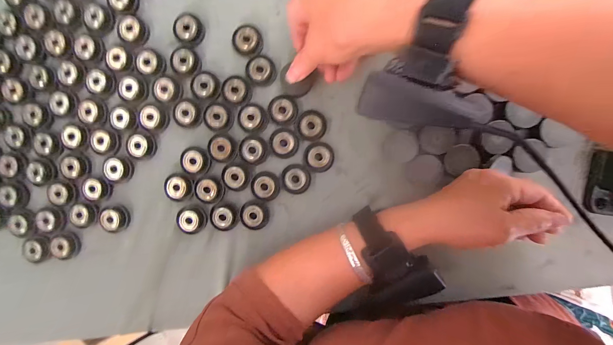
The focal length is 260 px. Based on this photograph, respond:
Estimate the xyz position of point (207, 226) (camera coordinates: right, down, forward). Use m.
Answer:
(-0.112, 0.061, 0.291)

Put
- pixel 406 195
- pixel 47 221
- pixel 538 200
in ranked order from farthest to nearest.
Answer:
pixel 47 221, pixel 406 195, pixel 538 200

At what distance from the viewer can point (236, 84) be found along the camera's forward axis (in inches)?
10.84

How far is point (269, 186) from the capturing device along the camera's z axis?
279 mm

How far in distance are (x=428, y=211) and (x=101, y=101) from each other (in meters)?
0.358

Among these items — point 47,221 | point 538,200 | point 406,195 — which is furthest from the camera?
point 47,221

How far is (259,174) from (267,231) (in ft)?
0.208

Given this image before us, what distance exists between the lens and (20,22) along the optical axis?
28.5 centimetres

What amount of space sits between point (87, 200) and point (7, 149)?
4.68 inches

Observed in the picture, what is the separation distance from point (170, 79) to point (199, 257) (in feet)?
0.652

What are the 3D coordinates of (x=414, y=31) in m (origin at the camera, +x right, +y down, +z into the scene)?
(0.065, -0.085, 0.156)

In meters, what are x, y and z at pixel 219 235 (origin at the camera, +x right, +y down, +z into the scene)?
(-0.097, 0.070, 0.289)

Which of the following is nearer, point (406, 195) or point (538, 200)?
point (538, 200)

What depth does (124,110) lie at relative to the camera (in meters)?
0.285

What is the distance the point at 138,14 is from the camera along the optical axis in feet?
0.921

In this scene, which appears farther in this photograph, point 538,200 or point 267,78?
point 267,78

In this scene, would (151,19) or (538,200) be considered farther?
(151,19)

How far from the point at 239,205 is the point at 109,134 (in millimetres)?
165

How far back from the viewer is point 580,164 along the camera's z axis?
0.262m

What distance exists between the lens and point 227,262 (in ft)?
0.964

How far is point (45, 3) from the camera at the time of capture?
0.285 m

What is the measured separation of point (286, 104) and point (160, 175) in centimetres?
16.4

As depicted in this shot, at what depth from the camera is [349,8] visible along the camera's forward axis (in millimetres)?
176
